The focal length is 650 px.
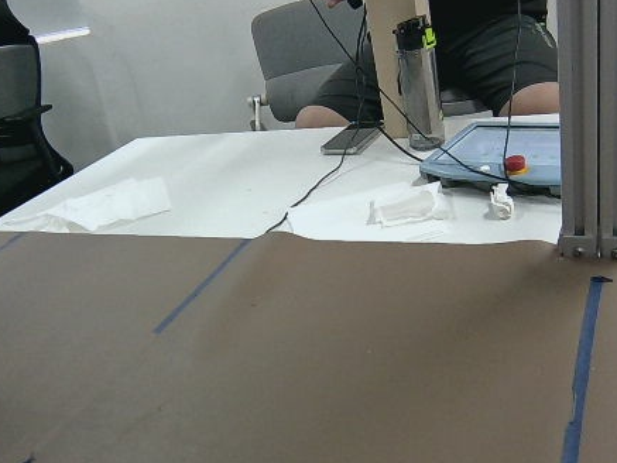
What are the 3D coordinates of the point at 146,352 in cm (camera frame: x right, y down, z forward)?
(-15.7, 11.7, 63.0)

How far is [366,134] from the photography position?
4.418 ft

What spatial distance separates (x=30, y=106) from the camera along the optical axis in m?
2.962

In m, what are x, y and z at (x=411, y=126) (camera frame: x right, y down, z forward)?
(0.195, -0.198, 1.239)

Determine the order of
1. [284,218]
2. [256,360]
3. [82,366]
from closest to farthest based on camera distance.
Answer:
[256,360], [82,366], [284,218]

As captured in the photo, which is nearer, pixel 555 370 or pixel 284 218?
pixel 555 370

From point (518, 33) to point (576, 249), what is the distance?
0.949m

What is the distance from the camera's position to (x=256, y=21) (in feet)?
8.271

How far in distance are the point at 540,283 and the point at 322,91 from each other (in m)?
1.066

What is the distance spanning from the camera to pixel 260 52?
2.565 metres

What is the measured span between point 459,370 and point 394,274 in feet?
0.549

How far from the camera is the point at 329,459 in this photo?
0.456 m

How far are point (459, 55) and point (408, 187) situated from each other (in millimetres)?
597

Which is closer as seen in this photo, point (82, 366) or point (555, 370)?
point (555, 370)

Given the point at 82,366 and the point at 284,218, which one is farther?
the point at 284,218

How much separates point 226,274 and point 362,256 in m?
0.155

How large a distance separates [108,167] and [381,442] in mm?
1270

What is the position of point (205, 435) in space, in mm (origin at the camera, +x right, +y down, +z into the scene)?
(-81, 160, 507)

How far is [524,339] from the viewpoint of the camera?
0.526 m

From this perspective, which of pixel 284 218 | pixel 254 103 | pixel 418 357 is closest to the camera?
pixel 418 357

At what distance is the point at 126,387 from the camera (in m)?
0.585

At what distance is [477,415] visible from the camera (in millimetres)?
462

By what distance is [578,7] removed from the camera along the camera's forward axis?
50.9 cm
